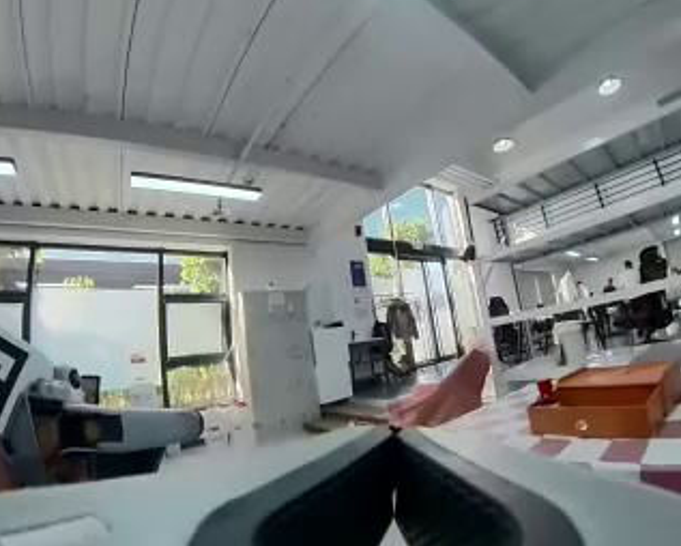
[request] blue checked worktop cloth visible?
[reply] No.
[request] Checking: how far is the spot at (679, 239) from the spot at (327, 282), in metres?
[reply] 7.90 metres
